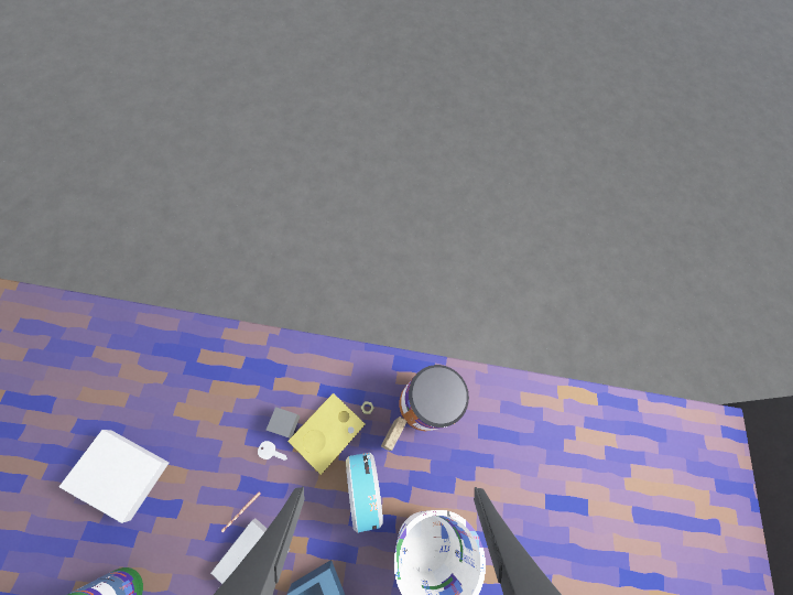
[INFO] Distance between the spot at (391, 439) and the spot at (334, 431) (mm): 96 mm
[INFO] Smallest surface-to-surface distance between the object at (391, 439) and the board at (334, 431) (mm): 33 mm
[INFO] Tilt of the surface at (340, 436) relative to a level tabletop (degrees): 0 deg
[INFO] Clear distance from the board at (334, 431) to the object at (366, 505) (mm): 19 mm
